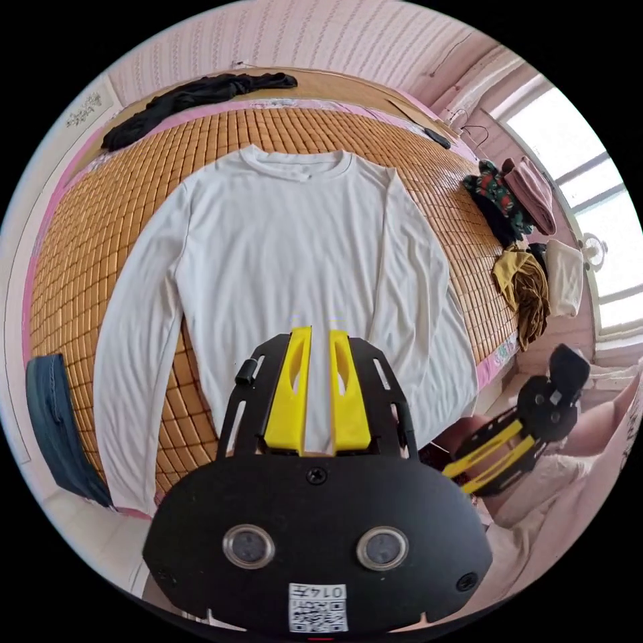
> Between pixel column 451, row 221 and pixel column 195, row 188, which is further from where the shot was taken?
Pixel column 451, row 221
> What's the z-distance of pixel column 362, row 240 from the camera? Use cm.
28.7 cm
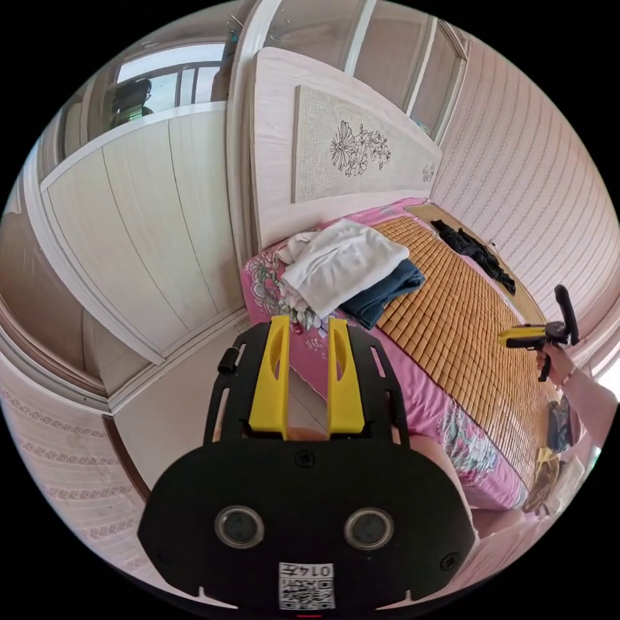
> Between pixel column 257, row 365 and pixel column 296, row 166, which is further from where the shot was taken?
Pixel column 296, row 166
> What's the z-distance of pixel column 400, row 285 from the camera? Use cm.
46.3 cm
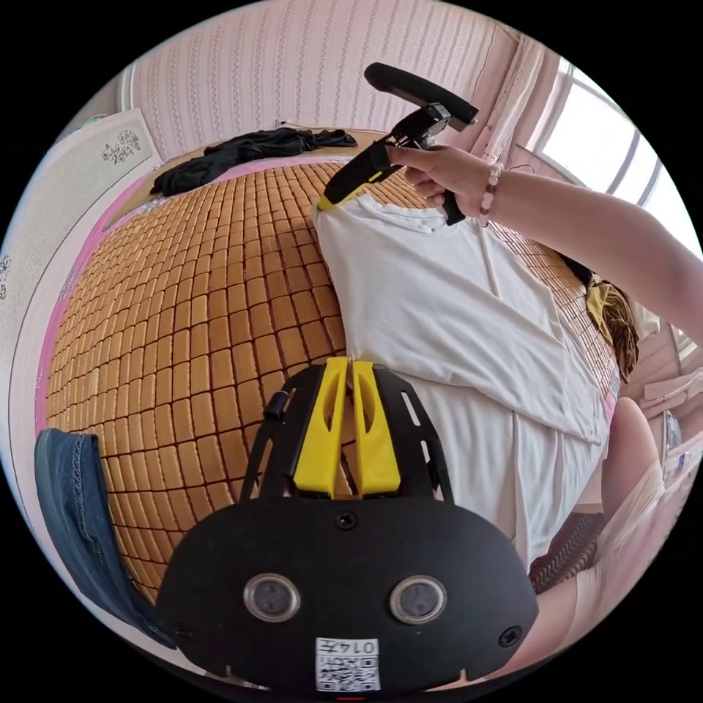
> Between pixel column 510, row 294 and pixel column 244, row 367, which is further from where the shot was taken?
Pixel column 510, row 294
> What's the z-distance of pixel column 340, row 316 from the camera? Use cm.
20.8 cm
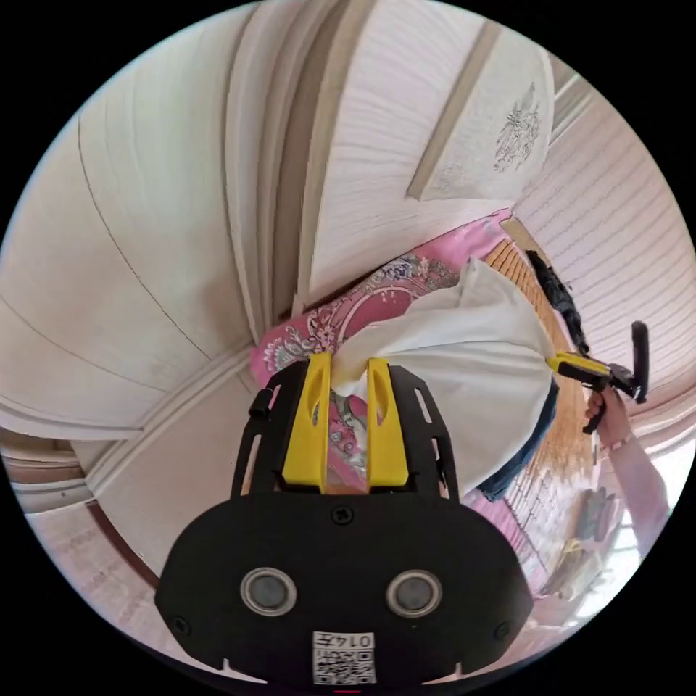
> Between pixel column 491, row 356 and pixel column 193, row 326, which is further from where the shot was taken?
Pixel column 193, row 326
> What's the z-distance of pixel column 414, row 225 from the camera? Use cm.
27.9 cm
